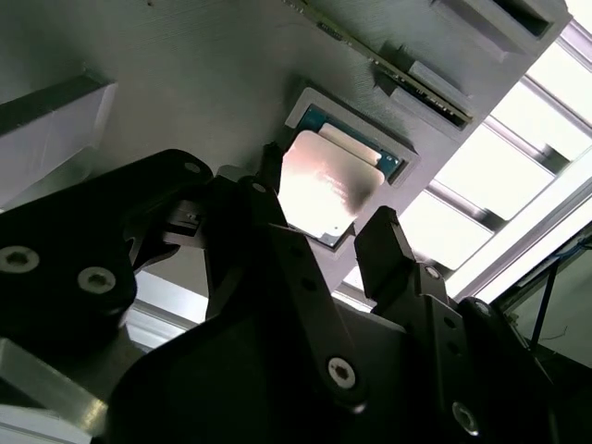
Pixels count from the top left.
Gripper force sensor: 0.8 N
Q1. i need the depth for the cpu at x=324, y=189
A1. 6.3 in

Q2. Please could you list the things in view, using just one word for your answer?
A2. Electronics

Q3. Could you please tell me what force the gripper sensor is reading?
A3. The gripper force sensor is reading 0.8 N.

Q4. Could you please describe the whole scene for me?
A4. A black robotic gripper with visible metal screws reaches toward a shiny, silvery square part with a teal edge, which sits in a raised holder on a grey surface. A thin circuit board stands in a slot nearby. Bright white panels separated by grey bars run along the right side.

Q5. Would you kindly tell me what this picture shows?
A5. The picture shows a black gripper close to a shiny, chip-like square part held in a grey fixture, with a thin circuit board slotted in beside it.

